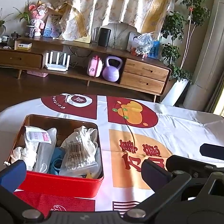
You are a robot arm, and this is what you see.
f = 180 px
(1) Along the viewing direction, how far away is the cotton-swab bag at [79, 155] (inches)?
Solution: 13.1
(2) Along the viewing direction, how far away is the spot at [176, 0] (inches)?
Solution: 67.8
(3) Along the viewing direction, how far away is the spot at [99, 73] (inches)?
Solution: 74.2
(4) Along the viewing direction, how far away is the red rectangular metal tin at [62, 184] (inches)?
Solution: 11.8
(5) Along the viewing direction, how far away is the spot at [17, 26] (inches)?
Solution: 69.8
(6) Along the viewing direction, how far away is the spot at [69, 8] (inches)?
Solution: 64.4
